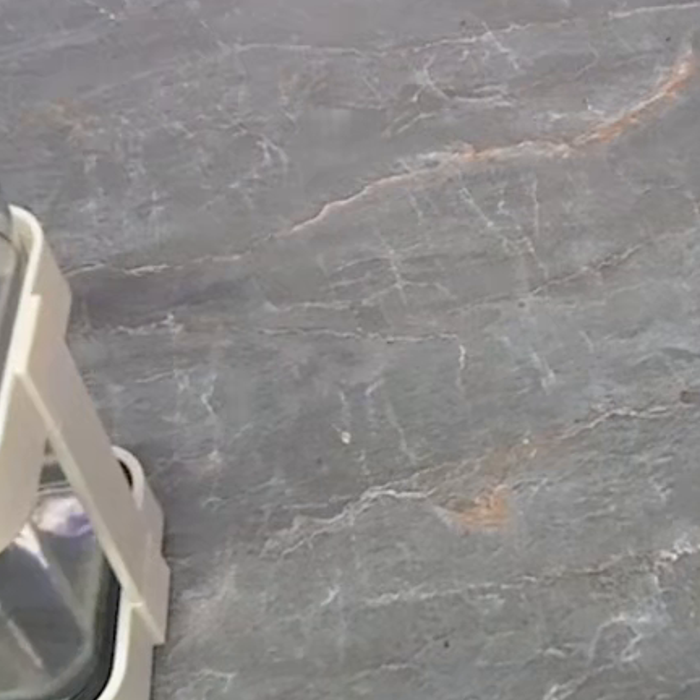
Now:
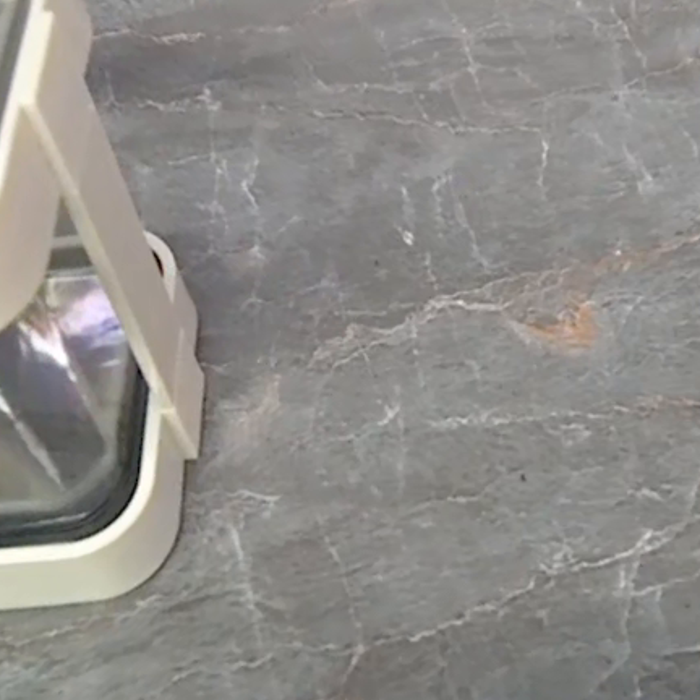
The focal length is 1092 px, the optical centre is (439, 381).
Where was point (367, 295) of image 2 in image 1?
[310, 490]
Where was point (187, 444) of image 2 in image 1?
[155, 631]
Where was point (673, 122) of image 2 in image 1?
[570, 324]
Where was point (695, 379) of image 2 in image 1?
[592, 549]
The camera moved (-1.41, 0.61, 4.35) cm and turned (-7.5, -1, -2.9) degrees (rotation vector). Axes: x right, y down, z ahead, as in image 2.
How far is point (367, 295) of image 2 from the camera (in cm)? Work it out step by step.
In image 1: (310, 490)
Lens distortion: small, but non-square pixels can throw off triangulation
Estimated depth: about 26.9 cm
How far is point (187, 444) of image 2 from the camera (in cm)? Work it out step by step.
In image 1: (155, 631)
Lens distortion: small, but non-square pixels can throw off triangulation
Estimated depth: about 23.9 cm
